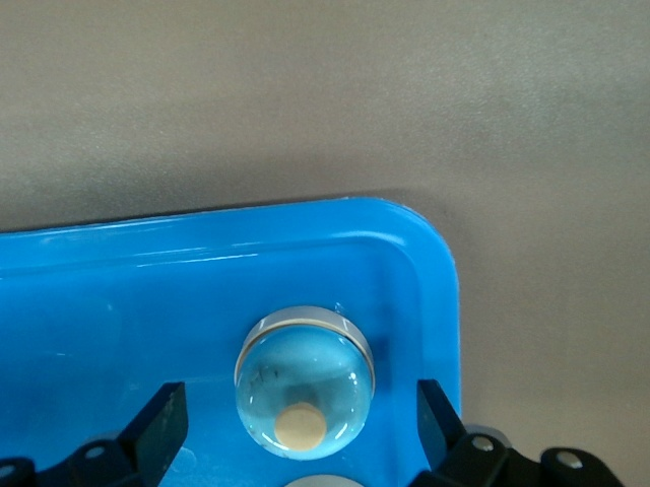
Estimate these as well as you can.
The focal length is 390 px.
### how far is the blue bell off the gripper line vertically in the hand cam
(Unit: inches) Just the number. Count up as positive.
0.3

